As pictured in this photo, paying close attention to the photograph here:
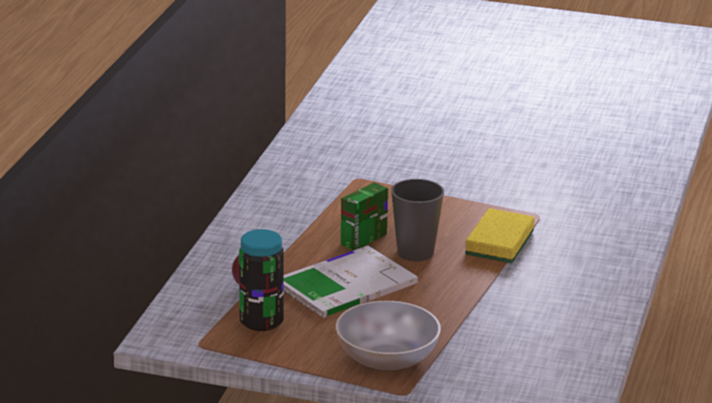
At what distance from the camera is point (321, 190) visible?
11.076ft

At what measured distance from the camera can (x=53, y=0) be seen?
6043 millimetres

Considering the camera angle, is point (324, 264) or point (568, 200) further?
point (568, 200)

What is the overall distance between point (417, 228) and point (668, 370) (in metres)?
1.334

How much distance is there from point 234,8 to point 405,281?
100.1cm

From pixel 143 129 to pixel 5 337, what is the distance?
0.569 m

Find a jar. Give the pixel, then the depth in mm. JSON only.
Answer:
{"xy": [261, 280], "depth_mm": 2932}

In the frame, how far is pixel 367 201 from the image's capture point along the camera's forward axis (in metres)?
3.175

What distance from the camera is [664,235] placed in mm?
3260

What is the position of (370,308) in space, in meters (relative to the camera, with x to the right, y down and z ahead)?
(0.020, 0.149, 2.956)

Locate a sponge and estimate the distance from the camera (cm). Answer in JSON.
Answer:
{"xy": [499, 235], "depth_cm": 319.0}

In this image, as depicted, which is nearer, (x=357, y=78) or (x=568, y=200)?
(x=568, y=200)

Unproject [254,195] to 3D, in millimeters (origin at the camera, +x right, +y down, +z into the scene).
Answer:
(-160, -10, 3356)

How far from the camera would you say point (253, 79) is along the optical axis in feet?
13.449

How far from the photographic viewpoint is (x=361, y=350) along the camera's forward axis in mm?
2843

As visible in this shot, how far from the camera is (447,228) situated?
3261 millimetres

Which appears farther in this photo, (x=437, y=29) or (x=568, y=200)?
(x=437, y=29)

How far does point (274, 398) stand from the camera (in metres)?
4.194

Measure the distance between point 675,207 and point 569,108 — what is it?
392mm
